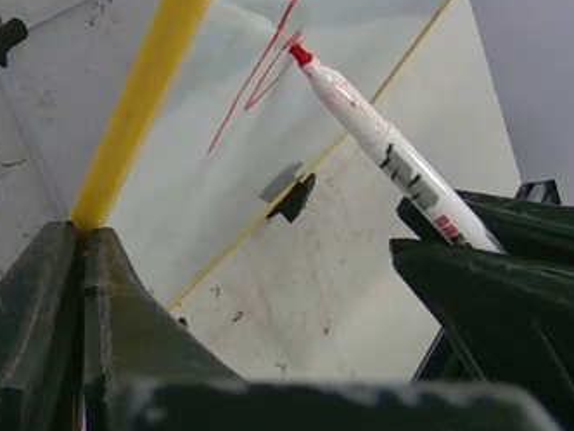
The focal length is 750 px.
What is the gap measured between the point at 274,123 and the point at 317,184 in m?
0.27

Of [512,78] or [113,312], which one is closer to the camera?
[113,312]

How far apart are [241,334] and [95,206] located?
309 millimetres

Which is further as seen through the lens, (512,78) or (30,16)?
(512,78)

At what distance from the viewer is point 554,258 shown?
237mm

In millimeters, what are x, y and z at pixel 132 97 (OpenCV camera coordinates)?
(-24, -19, 116)

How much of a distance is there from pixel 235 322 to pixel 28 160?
0.17 m

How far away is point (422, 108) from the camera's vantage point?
0.68 m

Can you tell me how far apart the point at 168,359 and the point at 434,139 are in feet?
2.08

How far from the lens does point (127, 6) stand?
37.4cm

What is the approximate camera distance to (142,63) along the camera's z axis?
0.367ft

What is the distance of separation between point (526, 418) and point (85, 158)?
1.067 feet

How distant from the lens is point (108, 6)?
0.36m

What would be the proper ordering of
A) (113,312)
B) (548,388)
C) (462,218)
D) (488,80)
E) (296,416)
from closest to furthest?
(296,416), (113,312), (462,218), (548,388), (488,80)

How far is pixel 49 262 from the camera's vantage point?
11.2 cm

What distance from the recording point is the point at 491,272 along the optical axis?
0.722 ft

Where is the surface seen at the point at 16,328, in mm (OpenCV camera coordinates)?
(-32, 14, 87)

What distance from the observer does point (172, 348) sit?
8.5cm

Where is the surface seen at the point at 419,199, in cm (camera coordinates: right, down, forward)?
(3.4, -0.5, 21.6)

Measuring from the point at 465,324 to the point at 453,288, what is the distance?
0.048 ft

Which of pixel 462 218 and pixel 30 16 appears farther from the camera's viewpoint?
pixel 30 16

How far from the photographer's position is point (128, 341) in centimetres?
8.5

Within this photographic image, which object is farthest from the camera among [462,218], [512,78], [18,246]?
[512,78]
